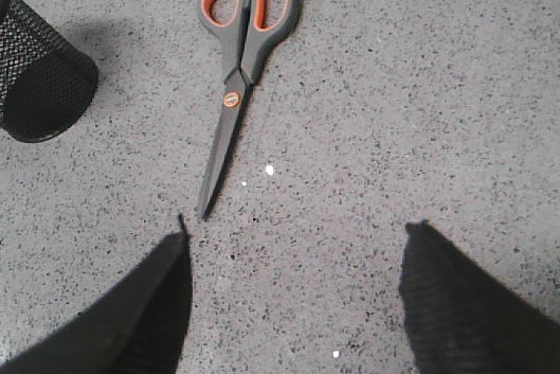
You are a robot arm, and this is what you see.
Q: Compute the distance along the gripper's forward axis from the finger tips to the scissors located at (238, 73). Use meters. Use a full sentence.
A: The gripper's remaining advance to be level with the scissors located at (238, 73) is 0.243 m.
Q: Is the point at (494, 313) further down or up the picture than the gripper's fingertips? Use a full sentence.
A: In the picture, the point at (494, 313) appears further down.
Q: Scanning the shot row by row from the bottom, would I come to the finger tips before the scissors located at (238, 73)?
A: Yes.
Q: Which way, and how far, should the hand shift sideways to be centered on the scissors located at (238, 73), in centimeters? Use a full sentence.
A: The sideways correction needed to align the end effector with the scissors located at (238, 73) is 3.9 cm to the left.
